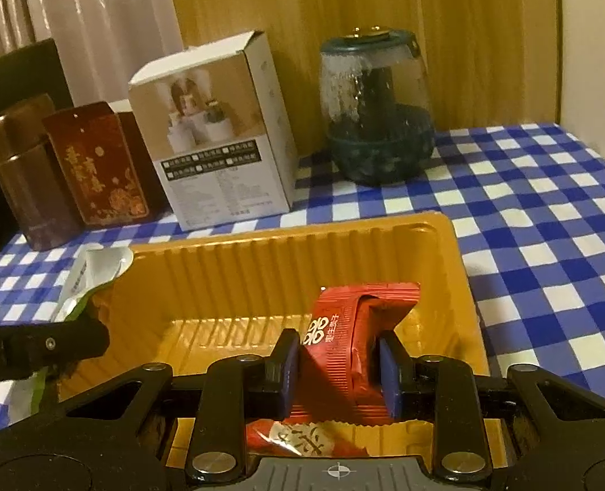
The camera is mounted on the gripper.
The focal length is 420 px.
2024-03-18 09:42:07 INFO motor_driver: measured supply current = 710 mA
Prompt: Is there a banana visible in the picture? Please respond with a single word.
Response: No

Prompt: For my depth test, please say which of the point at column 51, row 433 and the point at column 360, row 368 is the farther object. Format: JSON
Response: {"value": "point at column 360, row 368"}

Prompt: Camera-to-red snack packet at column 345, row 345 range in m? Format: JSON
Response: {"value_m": 0.130}

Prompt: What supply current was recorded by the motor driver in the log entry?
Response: The recorded supply current was 710 mA.

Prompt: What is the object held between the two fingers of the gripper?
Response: It is a small red wrapped packet.

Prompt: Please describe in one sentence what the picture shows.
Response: A black robotic gripper holds a red packet above a yellow-orange tray on a blue and white checkered tablecloth, with boxes and containers in the background.

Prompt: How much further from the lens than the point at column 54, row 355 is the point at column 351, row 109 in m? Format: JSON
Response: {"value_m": 0.270}

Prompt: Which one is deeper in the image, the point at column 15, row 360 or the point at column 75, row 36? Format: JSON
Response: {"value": "point at column 75, row 36"}

